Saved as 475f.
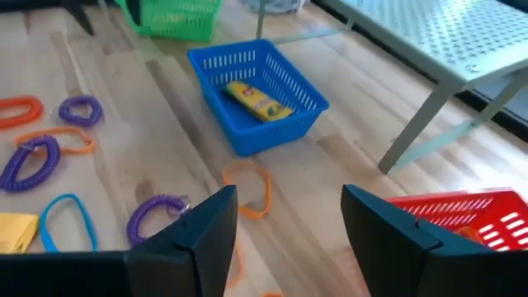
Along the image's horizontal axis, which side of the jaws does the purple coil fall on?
left
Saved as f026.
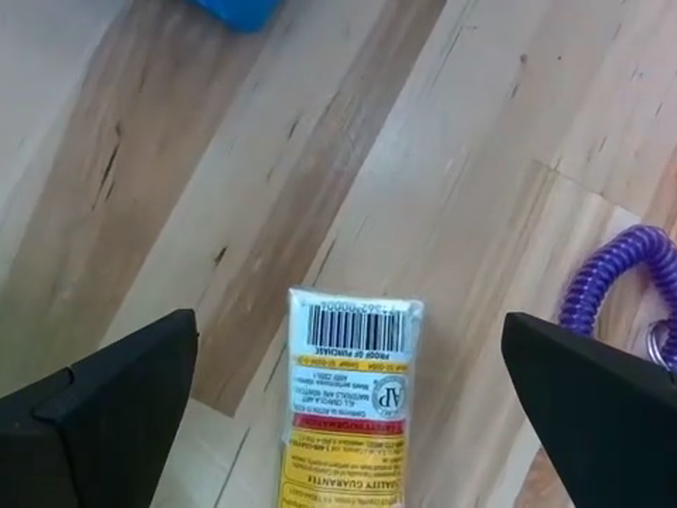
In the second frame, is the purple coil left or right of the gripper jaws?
right
